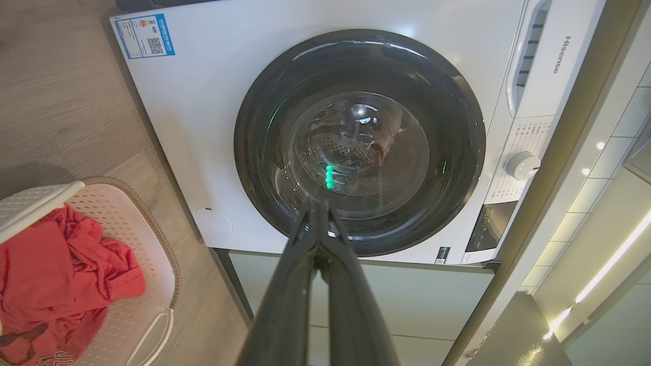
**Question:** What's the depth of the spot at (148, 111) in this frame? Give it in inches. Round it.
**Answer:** Around 21 inches.

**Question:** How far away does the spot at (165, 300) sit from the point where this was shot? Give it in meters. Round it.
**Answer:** Around 0.46 meters.

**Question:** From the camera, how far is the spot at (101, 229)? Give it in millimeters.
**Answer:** Around 410 millimeters.

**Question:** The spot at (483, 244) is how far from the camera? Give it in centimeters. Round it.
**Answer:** Around 59 centimeters.

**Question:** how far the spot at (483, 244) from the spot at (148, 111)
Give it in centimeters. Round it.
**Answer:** Around 82 centimeters.

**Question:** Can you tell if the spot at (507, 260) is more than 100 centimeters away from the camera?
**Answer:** No.

